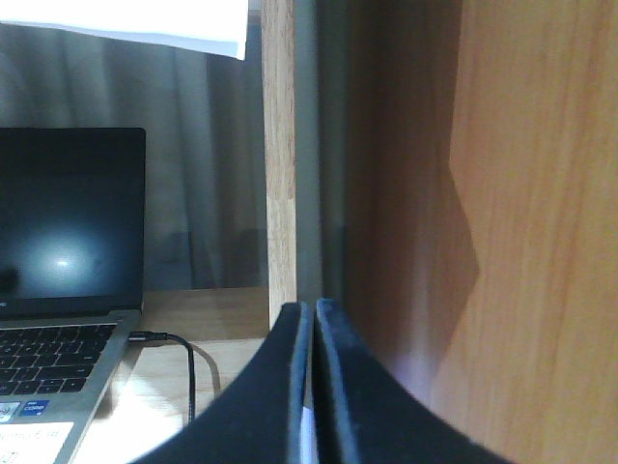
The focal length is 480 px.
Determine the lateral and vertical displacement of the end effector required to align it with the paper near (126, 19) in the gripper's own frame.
Left by 2.9 inches, up by 3.0 inches.

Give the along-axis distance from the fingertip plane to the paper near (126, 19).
4.4 inches.

